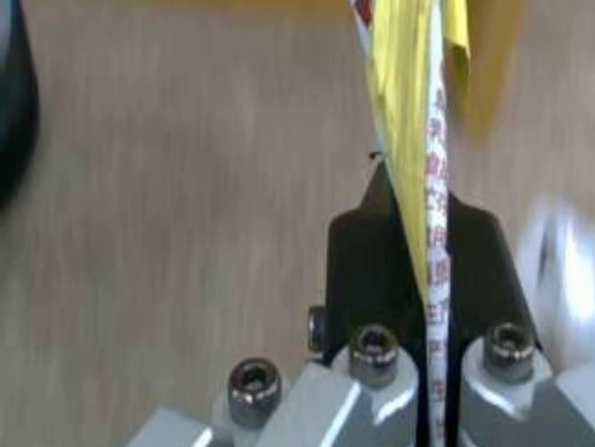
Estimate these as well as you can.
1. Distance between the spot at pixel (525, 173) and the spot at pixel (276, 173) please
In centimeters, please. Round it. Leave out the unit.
23
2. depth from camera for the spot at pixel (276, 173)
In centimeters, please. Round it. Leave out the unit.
51
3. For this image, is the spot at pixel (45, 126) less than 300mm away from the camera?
no
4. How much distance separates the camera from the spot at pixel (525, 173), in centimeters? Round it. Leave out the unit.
53
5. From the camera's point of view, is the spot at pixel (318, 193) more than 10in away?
yes
